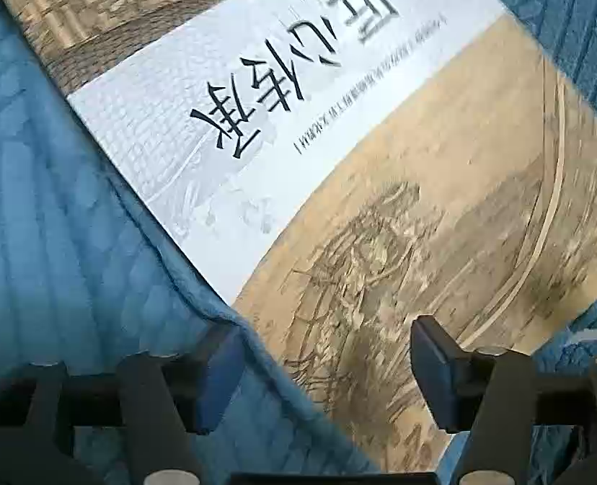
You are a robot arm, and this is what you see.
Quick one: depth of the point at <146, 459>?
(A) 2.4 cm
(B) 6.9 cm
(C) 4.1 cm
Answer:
(B) 6.9 cm
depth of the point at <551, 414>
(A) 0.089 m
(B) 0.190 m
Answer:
(A) 0.089 m
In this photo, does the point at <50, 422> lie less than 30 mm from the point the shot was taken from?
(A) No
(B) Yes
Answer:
(A) No
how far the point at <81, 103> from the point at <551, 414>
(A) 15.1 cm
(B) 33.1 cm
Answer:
(A) 15.1 cm
